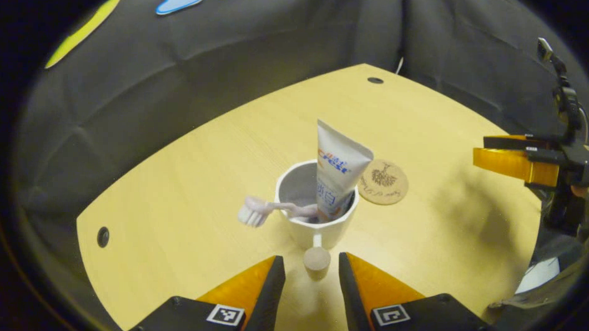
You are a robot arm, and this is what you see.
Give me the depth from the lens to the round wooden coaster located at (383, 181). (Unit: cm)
31.1 cm
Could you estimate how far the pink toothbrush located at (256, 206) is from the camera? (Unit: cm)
10.8 cm
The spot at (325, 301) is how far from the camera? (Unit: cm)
19.5 cm
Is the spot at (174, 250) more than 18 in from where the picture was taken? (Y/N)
N
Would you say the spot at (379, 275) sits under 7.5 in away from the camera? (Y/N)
Y
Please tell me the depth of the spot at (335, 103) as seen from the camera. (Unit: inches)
19.6 in
